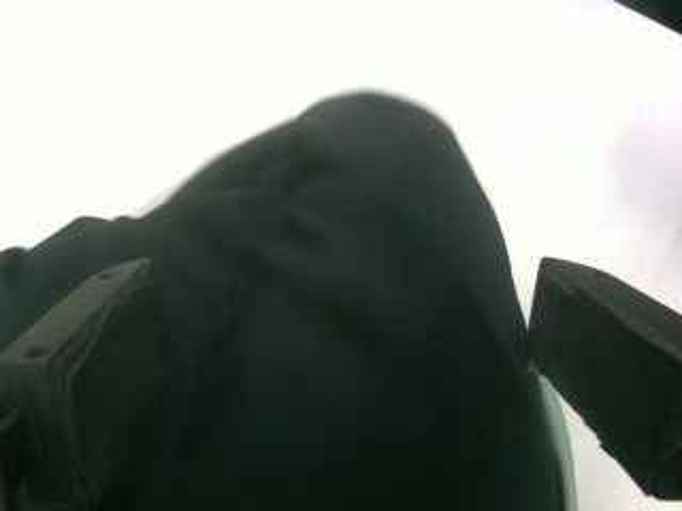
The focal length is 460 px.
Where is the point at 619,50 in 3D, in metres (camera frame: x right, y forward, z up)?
(0.211, 0.372, 0.157)

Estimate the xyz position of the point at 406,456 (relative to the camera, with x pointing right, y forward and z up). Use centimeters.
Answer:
(2.3, 17.1, -7.3)

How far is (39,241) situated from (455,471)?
202 mm

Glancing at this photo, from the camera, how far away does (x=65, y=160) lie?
22.5 centimetres

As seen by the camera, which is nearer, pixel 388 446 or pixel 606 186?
pixel 388 446

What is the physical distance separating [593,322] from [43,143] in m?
0.26

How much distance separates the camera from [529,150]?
29.8cm

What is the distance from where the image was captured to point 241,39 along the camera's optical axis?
29.7 cm

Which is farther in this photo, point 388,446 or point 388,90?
point 388,90

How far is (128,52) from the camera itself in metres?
0.27

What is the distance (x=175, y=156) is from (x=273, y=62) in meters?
0.10

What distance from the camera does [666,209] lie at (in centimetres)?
29.5

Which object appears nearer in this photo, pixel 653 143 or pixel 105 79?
pixel 105 79

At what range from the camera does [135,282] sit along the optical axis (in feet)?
0.29

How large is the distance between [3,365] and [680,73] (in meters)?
0.46

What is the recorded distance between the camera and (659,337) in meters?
0.07

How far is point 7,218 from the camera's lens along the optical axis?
0.669 ft
